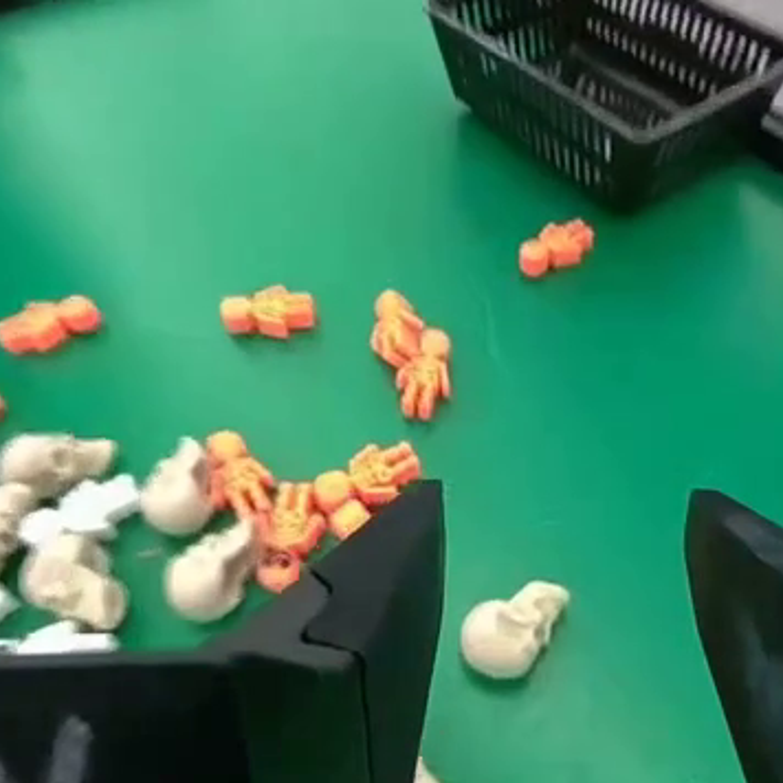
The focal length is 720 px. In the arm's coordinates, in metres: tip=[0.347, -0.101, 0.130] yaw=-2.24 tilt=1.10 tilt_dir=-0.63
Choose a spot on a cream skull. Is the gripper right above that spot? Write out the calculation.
Cream skull: pixel (511, 627)
Going straight down, the gripper lands at: (565, 733)
Gap right in the image ≈ -0.013 m
Gap up in the image ≈ 0.024 m
Image right, in the arm's axes = (cos(yaw), sin(yaw)) = (cos(-2.24), sin(-2.24)) = (-0.620, -0.784)
Image up, in the arm's axes = (-sin(yaw), cos(yaw)) = (0.784, -0.620)
Move = gap right × image right + gap up × image up = -0.013 × (-0.620, -0.784) + 0.024 × (0.784, -0.620) = (0.027, -0.005) m
Target = tip + move = (0.347, -0.101) + (0.027, -0.005) = (0.374, -0.106) m
Distance to move = √(0.027² + (-0.005)²) = 0.027 m
Lined up (within 0.02 m)? 0.027 ≥ 0.02, so no
